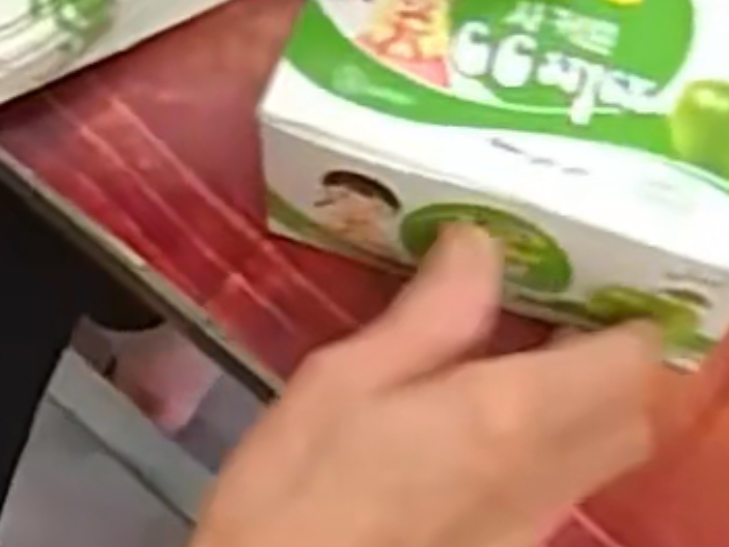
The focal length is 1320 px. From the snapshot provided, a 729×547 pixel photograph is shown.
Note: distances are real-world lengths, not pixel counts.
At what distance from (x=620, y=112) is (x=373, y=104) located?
0.216 feet

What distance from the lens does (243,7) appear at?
46.5 centimetres

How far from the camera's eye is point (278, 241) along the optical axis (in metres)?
0.43

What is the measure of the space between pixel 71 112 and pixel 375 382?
0.18m

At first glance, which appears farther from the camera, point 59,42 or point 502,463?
point 59,42

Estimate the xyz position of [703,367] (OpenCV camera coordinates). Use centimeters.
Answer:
(10.4, 2.9, 41.1)

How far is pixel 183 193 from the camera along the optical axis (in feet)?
1.42

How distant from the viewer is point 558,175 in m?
0.36

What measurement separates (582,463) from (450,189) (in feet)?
0.27

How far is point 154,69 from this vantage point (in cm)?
45.0

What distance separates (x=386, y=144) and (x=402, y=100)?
13 mm

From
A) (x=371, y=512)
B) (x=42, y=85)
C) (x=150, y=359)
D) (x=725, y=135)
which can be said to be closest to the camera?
(x=371, y=512)

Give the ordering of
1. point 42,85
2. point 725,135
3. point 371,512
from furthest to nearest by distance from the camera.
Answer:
point 42,85
point 725,135
point 371,512

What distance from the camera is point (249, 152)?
450 millimetres

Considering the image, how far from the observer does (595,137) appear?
1.172ft

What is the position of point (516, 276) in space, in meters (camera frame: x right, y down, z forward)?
(0.044, 0.001, 0.390)

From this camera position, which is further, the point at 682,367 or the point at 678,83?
the point at 682,367

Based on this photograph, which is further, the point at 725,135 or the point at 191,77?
the point at 191,77

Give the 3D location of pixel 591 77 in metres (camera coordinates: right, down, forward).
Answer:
(0.061, -0.053, 0.363)

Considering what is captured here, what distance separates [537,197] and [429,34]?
0.06 meters

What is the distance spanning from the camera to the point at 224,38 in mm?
455

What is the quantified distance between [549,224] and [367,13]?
0.252ft

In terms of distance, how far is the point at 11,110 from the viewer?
43.9 cm
